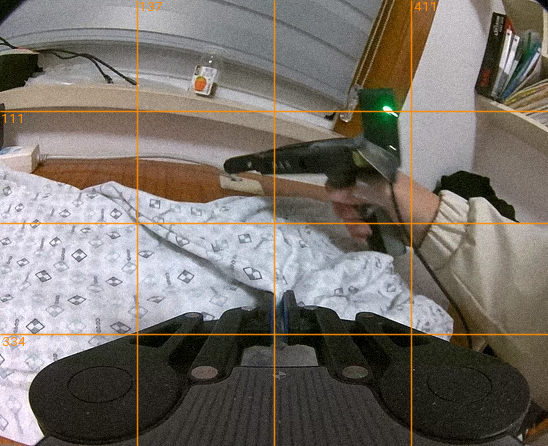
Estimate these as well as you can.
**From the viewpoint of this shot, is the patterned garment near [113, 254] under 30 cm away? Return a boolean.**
True

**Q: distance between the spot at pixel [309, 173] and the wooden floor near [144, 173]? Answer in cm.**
23.6 cm

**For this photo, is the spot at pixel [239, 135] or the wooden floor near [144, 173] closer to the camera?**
The wooden floor near [144, 173]

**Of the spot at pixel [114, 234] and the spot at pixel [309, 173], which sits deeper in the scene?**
The spot at pixel [309, 173]

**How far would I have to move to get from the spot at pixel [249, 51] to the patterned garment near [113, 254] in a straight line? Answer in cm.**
40.1 cm

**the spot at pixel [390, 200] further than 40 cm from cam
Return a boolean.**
False

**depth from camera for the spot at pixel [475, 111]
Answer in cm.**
60.3 cm

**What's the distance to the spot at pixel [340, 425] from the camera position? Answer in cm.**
3.9 cm

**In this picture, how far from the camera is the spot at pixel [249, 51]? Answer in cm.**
36.7 cm

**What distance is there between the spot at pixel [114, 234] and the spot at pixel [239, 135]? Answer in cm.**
28.6 cm

